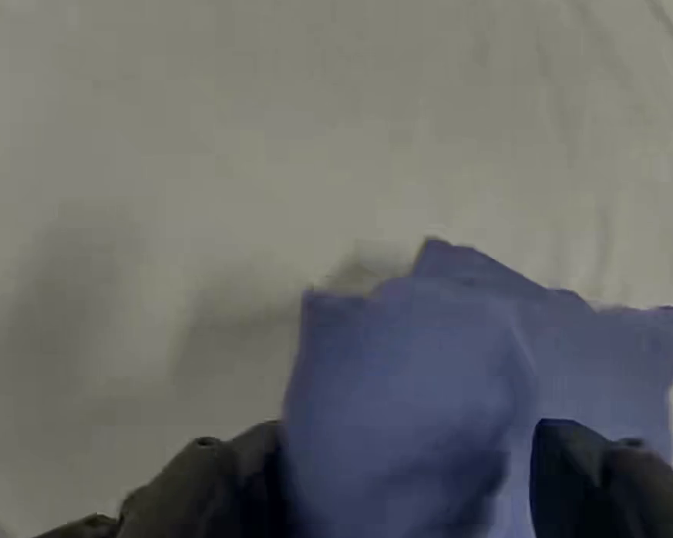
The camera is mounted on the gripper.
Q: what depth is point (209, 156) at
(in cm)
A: roughly 23.6 cm
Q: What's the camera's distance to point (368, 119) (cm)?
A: roughly 25.1 cm
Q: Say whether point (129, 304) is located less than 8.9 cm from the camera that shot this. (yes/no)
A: no
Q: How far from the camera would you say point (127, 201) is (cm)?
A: roughly 22.1 cm
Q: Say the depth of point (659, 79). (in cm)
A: roughly 30.4 cm
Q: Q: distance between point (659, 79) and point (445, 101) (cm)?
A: roughly 24.6 cm
